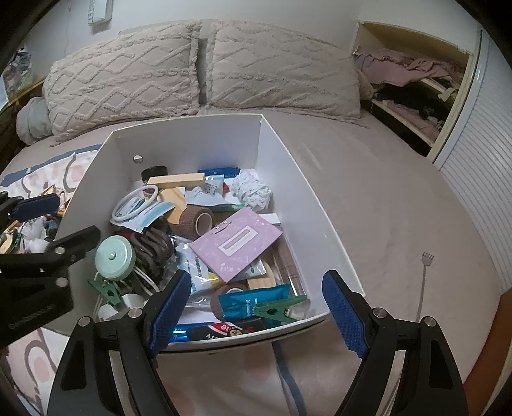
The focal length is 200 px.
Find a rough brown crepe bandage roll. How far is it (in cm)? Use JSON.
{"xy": [196, 220], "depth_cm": 22.1}
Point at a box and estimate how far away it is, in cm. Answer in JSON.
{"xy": [187, 145], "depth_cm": 30.4}
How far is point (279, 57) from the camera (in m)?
0.53
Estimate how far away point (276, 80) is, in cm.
57.6
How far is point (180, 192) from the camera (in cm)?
27.2
